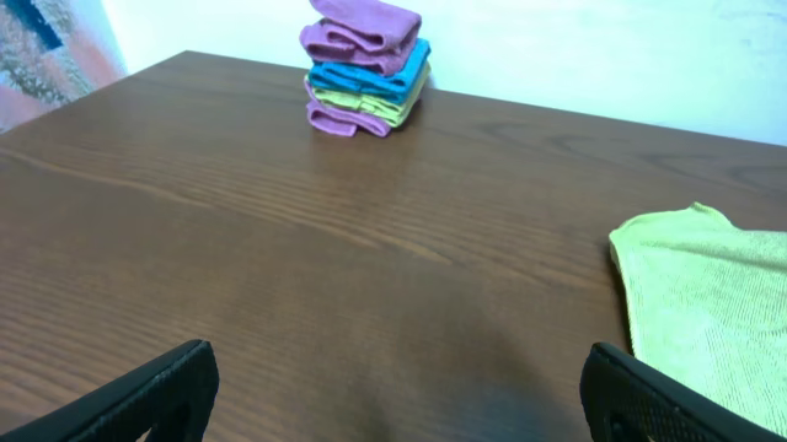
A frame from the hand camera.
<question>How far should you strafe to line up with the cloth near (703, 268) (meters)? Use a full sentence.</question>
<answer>The off-center distance of the cloth near (703, 268) from the gripper centerline is 0.264 m to the right.</answer>
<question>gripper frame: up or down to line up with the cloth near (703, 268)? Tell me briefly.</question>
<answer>The gripper should go down.</answer>
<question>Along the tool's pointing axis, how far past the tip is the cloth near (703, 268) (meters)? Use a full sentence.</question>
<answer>For the fingertips to be even with the cloth near (703, 268), the arm must advance 0.217 m.</answer>
